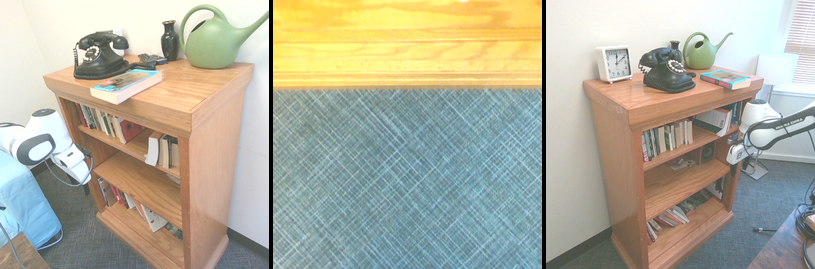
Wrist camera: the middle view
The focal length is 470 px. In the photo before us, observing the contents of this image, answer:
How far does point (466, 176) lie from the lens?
937 mm

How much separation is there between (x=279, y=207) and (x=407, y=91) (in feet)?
1.12

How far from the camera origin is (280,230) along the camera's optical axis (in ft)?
3.13

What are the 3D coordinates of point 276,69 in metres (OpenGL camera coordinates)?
(-0.231, 0.115, -0.846)

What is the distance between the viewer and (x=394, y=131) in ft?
3.10

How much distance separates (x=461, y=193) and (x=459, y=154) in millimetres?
77

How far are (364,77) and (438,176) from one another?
249 mm

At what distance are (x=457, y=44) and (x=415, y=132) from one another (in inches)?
8.09

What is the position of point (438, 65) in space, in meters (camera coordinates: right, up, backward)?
(0.055, 0.121, -0.828)

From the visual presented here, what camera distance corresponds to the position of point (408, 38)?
2.696ft

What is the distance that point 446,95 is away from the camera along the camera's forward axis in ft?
3.08

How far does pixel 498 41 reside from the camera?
82.2 cm

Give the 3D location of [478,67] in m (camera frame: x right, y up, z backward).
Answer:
(0.123, 0.117, -0.826)

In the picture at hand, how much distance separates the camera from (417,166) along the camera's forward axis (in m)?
0.94

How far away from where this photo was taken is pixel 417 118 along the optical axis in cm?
94.4

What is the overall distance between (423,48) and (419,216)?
33.3 cm

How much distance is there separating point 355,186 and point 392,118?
15.4 centimetres

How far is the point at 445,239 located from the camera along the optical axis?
936 millimetres
